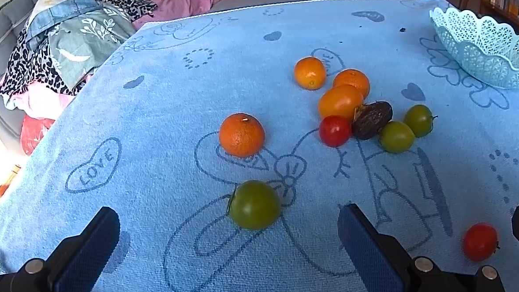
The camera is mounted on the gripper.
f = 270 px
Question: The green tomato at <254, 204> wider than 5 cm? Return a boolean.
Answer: false

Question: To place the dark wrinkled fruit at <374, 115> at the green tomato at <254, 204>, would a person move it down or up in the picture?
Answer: down

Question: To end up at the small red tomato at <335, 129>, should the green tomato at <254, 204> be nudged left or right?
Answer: right

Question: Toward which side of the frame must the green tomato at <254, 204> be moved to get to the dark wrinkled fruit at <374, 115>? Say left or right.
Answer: right

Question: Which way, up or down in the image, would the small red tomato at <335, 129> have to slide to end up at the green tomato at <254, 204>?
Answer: down

